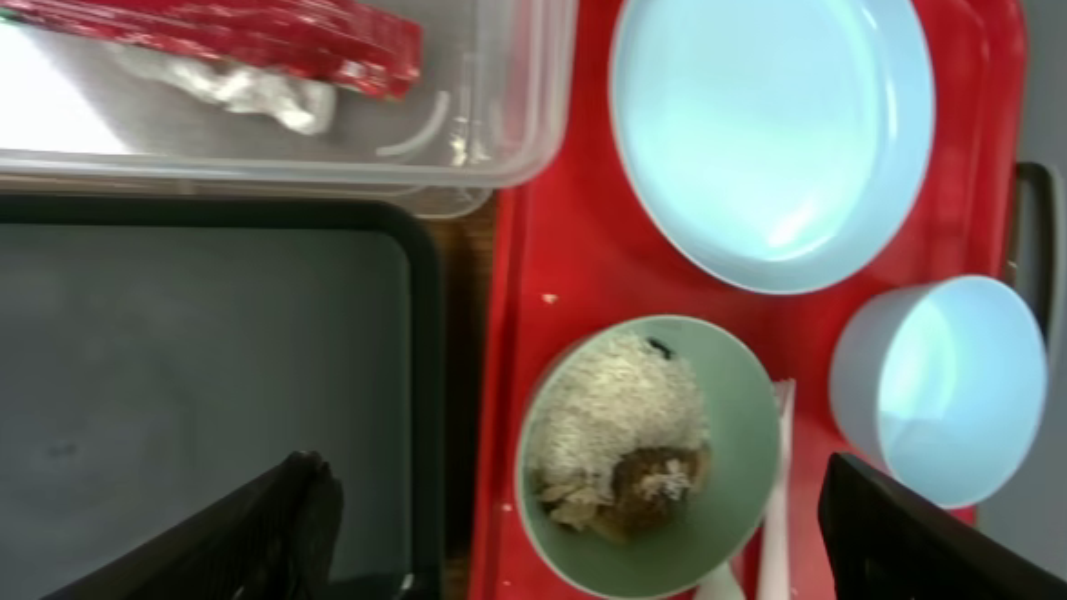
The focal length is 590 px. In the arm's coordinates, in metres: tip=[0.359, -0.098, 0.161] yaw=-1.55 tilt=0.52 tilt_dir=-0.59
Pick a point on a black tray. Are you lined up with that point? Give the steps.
Black tray: at (222, 324)
Going straight down, the gripper lands at: (455, 337)
Gap right in the picture ≈ -0.089 m
Gap up in the picture ≈ 0.008 m
Picture right, in the arm's axes = (cos(yaw), sin(yaw)) = (cos(-1.55), sin(-1.55)) = (0.021, -1.000)
Picture up, in the arm's axes = (-sin(yaw), cos(yaw)) = (1.000, 0.021)
Move = gap right × picture right + gap up × picture up = -0.089 × (0.021, -1.000) + 0.008 × (1.000, 0.021) = (0.006, 0.089) m
Target = tip + move = (0.359, -0.098) + (0.006, 0.089) = (0.365, -0.009) m
Distance to move = √(0.006² + 0.089²) = 0.089 m
Lined up (within 0.02 m)? 0.089 ≥ 0.02, so no
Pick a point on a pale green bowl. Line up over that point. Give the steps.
Pale green bowl: at (646, 570)
Going straight down, the gripper lands at: (455, 337)
Gap right in the picture ≈ 0.079 m
Gap up in the picture ≈ -0.100 m
Picture right, in the arm's axes = (cos(yaw), sin(yaw)) = (cos(-1.55), sin(-1.55)) = (0.021, -1.000)
Picture up, in the arm's axes = (-sin(yaw), cos(yaw)) = (1.000, 0.021)
Move = gap right × picture right + gap up × picture up = 0.079 × (0.021, -1.000) + (-0.100) × (1.000, 0.021) = (-0.098, -0.081) m
Target = tip + move = (0.359, -0.098) + (-0.098, -0.081) = (0.261, -0.179) m
Distance to move = √((-0.098)² + (-0.081)²) = 0.127 m
Lined up before moving (within 0.02 m)? 0.127 ≥ 0.02, so no
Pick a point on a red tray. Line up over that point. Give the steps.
Red tray: at (589, 270)
Going straight down, the gripper lands at: (455, 337)
Gap right in the picture ≈ 0.062 m
Gap up in the picture ≈ 0.030 m
Picture right, in the arm's axes = (cos(yaw), sin(yaw)) = (cos(-1.55), sin(-1.55)) = (0.021, -1.000)
Picture up, in the arm's axes = (-sin(yaw), cos(yaw)) = (1.000, 0.021)
Move = gap right × picture right + gap up × picture up = 0.062 × (0.021, -1.000) + 0.030 × (1.000, 0.021) = (0.031, -0.061) m
Target = tip + move = (0.359, -0.098) + (0.031, -0.061) = (0.390, -0.159) m
Distance to move = √(0.031² + (-0.061)²) = 0.068 m
Lined up before moving (within 0.02 m)? 0.068 ≥ 0.02, so no
